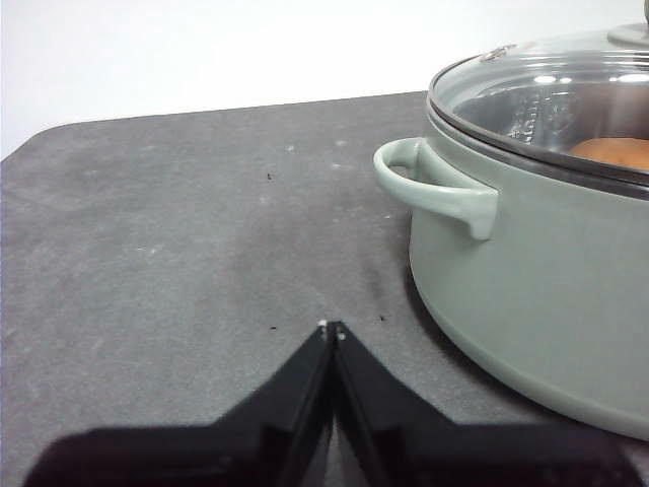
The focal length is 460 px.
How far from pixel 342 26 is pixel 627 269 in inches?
24.81

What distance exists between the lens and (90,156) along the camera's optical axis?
1.940ft

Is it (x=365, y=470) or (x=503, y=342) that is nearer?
(x=365, y=470)

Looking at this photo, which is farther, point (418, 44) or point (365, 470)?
point (418, 44)

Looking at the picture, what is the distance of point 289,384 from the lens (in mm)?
93

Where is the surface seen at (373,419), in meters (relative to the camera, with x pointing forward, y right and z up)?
(0.080, 0.007, -0.030)

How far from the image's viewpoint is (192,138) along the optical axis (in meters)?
0.629

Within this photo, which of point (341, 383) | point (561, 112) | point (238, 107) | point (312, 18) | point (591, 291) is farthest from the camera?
point (238, 107)

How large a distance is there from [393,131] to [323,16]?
0.223 metres

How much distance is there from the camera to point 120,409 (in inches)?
10.23

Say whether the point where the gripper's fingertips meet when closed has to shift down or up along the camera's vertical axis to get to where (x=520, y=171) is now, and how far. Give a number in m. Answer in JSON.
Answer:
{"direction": "up", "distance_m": 0.055}

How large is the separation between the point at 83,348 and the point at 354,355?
261 mm

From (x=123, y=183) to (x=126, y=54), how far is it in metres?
0.275

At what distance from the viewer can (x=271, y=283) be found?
349mm

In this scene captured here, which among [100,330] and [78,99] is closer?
[100,330]

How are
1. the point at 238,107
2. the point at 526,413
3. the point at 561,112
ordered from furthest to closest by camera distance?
1. the point at 238,107
2. the point at 561,112
3. the point at 526,413

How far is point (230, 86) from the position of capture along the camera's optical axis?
71.9 cm

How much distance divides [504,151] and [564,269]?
0.052m

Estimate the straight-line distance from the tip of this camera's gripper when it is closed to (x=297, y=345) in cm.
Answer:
16.7

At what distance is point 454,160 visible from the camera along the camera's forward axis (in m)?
0.214

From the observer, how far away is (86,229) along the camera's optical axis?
0.433 metres

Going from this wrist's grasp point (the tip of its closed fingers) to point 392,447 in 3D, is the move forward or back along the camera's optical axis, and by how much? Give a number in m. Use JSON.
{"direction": "back", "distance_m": 0.074}

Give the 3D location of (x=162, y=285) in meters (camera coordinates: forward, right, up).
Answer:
(0.353, -0.130, -0.032)

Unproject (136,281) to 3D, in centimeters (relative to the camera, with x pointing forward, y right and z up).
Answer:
(36.0, -15.3, -2.9)

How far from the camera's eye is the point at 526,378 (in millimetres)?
215

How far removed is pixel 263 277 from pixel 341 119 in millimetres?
372

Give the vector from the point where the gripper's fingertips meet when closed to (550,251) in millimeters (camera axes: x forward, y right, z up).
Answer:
(50, 86, 24)
